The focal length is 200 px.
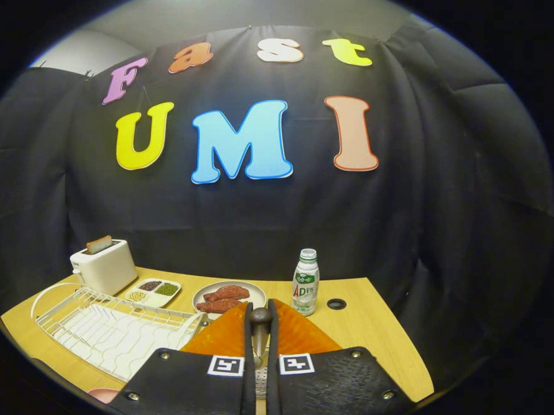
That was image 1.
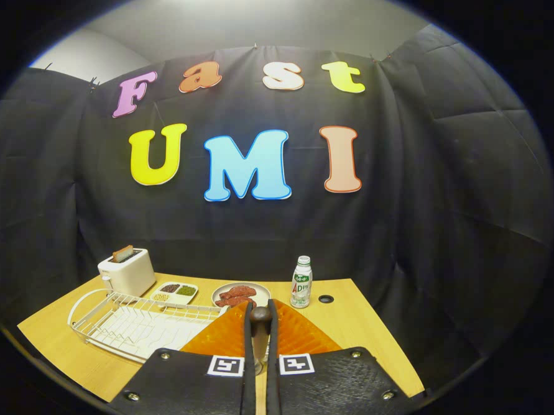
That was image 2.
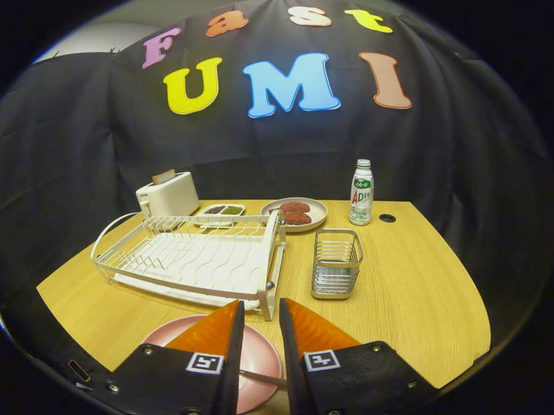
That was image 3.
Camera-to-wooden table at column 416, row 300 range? 24.4 cm
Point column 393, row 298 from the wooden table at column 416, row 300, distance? 4.7 cm
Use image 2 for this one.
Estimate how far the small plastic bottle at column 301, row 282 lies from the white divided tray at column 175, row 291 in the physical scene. 45.2 cm
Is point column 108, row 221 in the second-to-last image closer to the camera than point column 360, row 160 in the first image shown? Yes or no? no
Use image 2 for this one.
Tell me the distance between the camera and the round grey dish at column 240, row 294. 62.1 cm
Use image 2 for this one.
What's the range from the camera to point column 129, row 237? 76.6 cm
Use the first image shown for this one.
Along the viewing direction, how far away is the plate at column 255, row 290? 53.4 cm
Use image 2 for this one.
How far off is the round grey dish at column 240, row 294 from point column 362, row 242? 53.5 cm
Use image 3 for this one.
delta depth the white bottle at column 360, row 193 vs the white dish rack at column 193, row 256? 7.1 cm
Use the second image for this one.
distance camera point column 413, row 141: 66.5 cm
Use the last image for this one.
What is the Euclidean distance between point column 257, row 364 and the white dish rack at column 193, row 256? 32.8 cm
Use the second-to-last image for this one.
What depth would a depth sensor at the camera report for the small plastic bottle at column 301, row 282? 54.9 cm
